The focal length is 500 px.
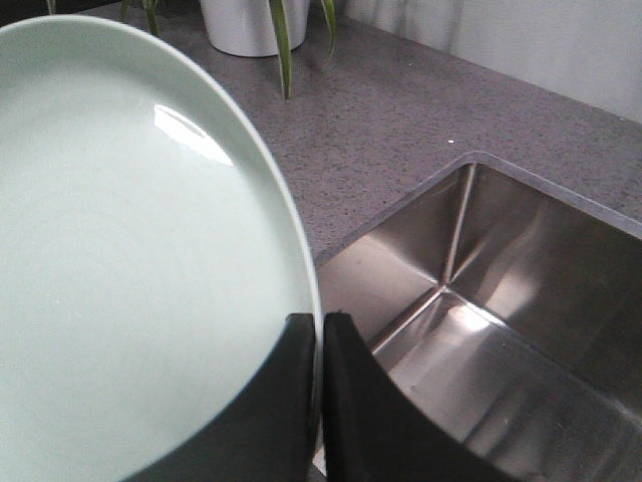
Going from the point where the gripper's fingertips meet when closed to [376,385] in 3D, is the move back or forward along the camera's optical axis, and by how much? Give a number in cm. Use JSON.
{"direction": "back", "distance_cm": 3.6}

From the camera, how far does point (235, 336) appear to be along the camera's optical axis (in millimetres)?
143

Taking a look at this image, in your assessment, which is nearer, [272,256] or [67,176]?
[272,256]

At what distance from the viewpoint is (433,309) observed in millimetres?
602

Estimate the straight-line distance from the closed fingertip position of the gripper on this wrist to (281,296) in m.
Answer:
0.023

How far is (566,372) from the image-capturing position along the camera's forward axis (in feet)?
1.780

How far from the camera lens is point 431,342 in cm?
57.0

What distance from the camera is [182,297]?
0.150 metres

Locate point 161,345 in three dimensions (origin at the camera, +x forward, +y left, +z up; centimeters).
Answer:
(15.0, 4.7, -3.7)

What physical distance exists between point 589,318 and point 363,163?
278mm

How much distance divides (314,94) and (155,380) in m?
0.511

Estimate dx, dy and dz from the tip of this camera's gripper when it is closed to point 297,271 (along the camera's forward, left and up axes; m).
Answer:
(0.013, 0.006, 0.017)

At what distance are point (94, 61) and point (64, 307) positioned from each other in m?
0.078

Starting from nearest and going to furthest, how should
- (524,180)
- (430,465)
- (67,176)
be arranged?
(430,465) → (67,176) → (524,180)

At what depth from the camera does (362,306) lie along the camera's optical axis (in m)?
0.501

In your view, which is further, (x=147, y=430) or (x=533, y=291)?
(x=533, y=291)

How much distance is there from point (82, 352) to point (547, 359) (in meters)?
0.527

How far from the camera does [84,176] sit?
16.2 cm

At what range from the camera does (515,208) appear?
1.677ft

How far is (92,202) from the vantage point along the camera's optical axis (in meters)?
0.160

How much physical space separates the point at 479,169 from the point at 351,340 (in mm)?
458

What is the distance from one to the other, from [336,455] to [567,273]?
0.490 metres

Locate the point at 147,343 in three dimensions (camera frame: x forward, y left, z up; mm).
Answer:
(151, 52, -36)

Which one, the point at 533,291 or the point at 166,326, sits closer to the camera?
the point at 166,326

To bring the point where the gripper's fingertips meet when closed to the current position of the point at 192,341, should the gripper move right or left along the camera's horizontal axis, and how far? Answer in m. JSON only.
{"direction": "left", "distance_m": 0.037}

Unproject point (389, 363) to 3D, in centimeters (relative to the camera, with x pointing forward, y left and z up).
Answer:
(55.1, -7.9, -15.4)

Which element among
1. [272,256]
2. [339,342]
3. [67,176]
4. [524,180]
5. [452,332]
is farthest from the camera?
[452,332]
